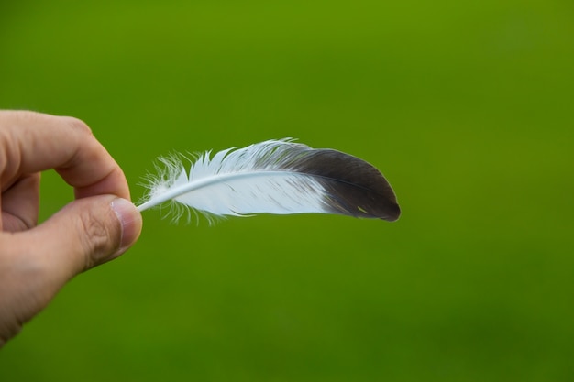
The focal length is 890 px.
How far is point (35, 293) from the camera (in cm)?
26.9
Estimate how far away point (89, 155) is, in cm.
29.3
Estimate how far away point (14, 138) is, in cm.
27.4
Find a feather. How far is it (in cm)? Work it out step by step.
Position in the image: (273, 183)
Opposite edges: (147, 180), (391, 187)
Apparent span = sqrt((391 - 147)**2 + (187 - 180)**2) = 244 px
Actual span ~ 9.3 cm
Depth = focal length * actual span / apparent span = 890 * 9.3 / 244 = 33.9 cm
